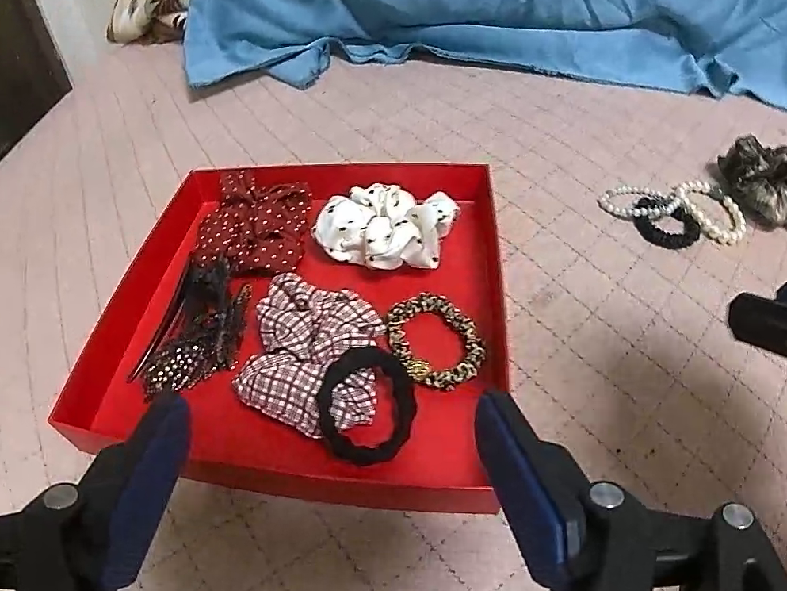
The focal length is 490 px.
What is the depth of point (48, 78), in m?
0.990
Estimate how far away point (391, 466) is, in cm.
22.2
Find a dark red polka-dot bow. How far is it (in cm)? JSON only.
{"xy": [254, 230], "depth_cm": 32.7}
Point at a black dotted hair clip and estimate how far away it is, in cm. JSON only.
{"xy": [198, 341], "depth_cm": 25.6}
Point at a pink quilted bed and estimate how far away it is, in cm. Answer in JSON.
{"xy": [684, 439], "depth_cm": 19.8}
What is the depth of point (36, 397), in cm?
27.9
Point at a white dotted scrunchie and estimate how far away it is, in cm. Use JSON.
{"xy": [388, 230], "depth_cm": 28.9}
